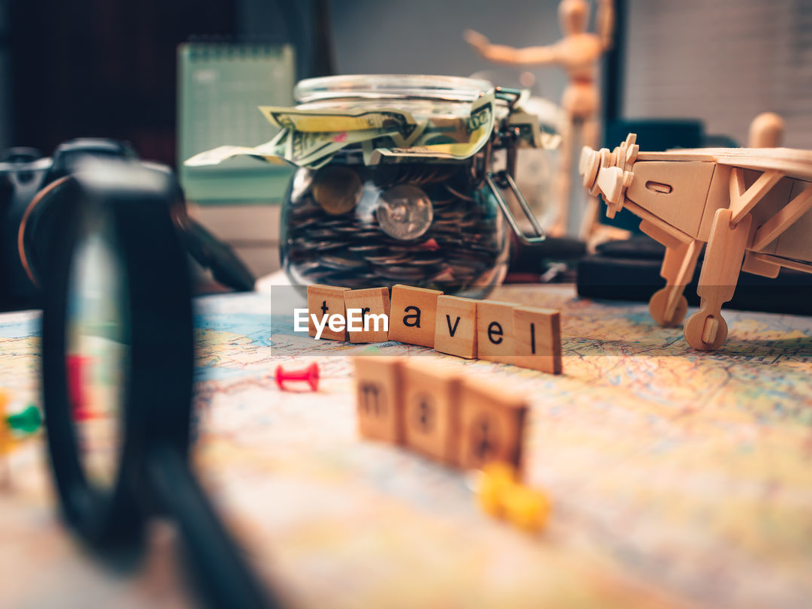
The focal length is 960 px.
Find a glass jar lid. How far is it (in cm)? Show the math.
Location: (391, 88)
Edge pixels: (295, 89), (493, 88)
Size in pixels = sqrt((493 - 295)**2 + (89 - 88)**2) = 198 px
Real size ~ 8.4 cm
Depth = focal length * real size / size in pixels = 960 * 8.4 / 198 = 40.7 cm
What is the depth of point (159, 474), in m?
0.214
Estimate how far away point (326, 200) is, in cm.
39.3
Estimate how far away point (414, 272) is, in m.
0.390
